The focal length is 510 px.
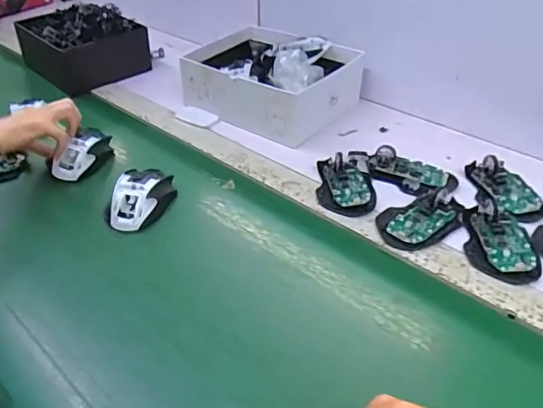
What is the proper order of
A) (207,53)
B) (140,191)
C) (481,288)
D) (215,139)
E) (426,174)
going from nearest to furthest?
(481,288), (140,191), (426,174), (215,139), (207,53)

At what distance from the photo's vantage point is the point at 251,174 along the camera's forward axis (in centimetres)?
72.0

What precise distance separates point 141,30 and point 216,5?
0.732 feet

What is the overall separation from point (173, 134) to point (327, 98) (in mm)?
244

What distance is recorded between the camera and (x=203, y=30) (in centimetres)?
112.5

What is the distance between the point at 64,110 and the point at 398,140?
49.2 cm

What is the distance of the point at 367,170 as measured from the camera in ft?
2.337

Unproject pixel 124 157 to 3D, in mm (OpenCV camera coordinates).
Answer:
(-225, -71, 757)

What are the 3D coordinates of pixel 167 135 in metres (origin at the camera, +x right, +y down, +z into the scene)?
(-0.166, -0.109, 0.791)

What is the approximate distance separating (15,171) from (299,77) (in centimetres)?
45.0

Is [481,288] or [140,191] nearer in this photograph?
[481,288]

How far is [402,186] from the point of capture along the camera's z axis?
69.2 centimetres

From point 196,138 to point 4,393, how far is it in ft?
1.528

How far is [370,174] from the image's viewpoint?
706 millimetres

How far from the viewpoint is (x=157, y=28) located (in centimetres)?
110.0

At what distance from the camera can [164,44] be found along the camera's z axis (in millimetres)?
1092

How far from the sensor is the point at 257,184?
27.52 inches

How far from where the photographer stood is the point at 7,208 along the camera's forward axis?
0.670m

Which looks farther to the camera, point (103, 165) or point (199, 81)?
point (199, 81)

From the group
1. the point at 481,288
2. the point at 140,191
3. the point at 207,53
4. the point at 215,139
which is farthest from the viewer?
the point at 207,53

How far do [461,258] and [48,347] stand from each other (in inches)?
17.75

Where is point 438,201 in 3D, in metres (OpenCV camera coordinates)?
(0.201, -0.003, 0.645)

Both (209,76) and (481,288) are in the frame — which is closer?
(481,288)
